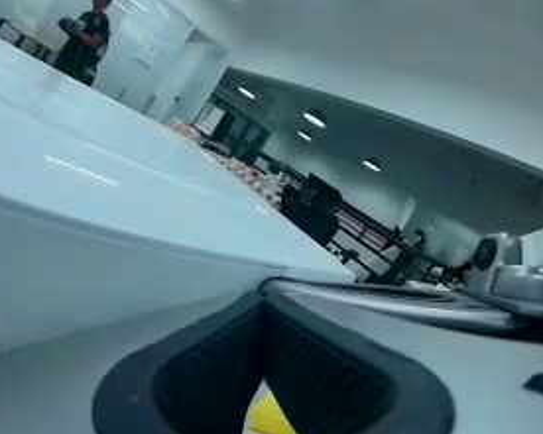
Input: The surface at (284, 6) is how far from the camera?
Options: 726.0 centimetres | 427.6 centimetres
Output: 427.6 centimetres
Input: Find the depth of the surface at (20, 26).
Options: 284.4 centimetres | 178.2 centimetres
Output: 284.4 centimetres
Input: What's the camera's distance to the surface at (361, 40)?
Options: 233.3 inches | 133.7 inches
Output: 133.7 inches
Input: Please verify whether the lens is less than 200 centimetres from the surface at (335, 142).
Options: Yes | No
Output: No
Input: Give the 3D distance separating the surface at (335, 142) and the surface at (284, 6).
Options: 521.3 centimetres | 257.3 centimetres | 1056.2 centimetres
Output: 257.3 centimetres
